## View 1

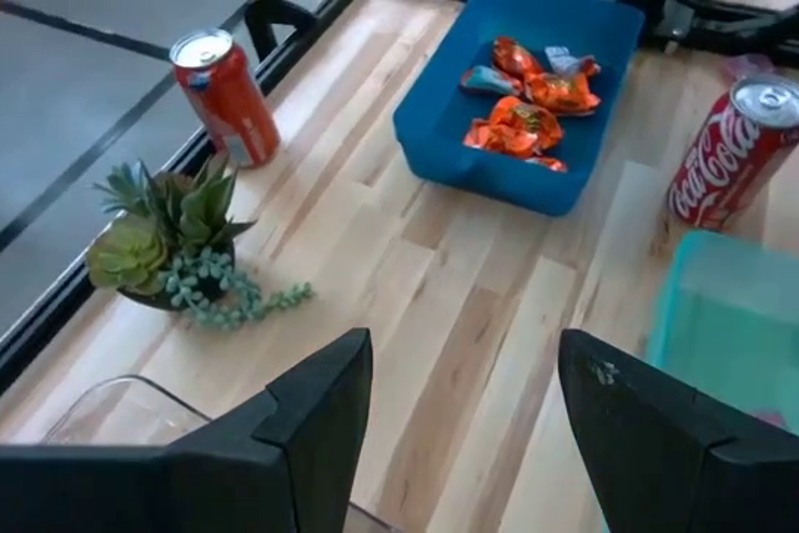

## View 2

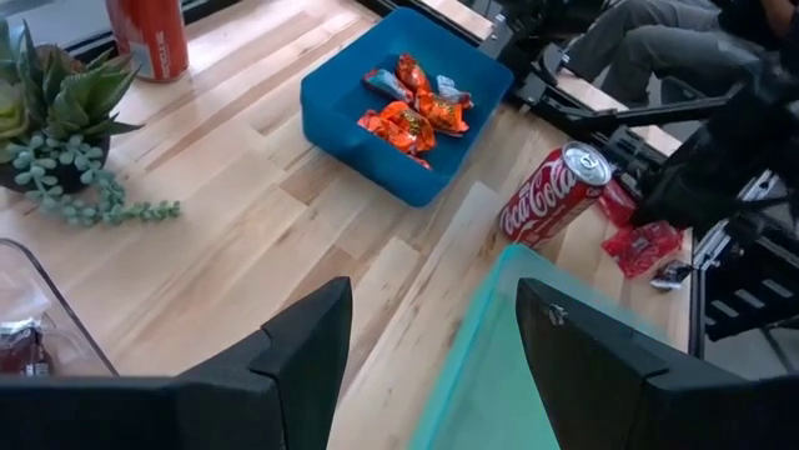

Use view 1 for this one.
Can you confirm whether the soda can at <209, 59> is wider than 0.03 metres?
yes

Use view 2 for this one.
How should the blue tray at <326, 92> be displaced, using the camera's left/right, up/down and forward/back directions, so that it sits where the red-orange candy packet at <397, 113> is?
right: 0.08 metres, down: 0.02 metres, forward: 0.02 metres

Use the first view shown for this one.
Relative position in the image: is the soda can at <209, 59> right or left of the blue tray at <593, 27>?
left

